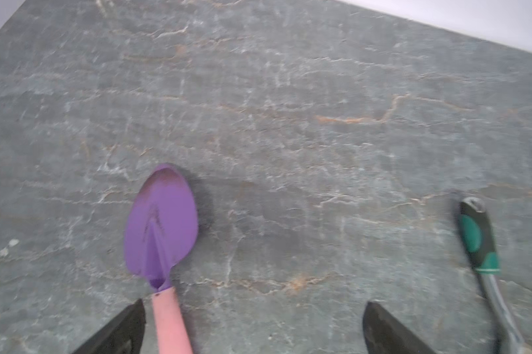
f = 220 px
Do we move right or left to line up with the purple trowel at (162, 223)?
Left.
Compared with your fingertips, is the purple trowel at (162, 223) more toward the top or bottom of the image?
Top.
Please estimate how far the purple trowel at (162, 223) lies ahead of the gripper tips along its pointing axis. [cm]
9.0 centimeters.
